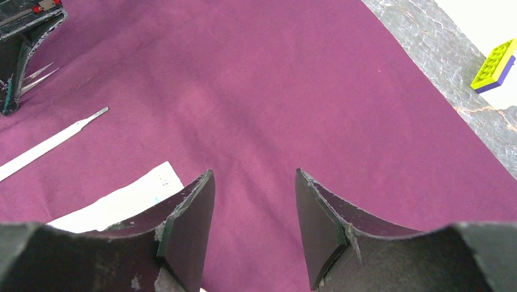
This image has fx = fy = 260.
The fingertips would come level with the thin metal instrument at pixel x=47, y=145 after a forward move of 0.08 m.
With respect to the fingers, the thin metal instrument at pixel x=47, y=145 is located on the left.
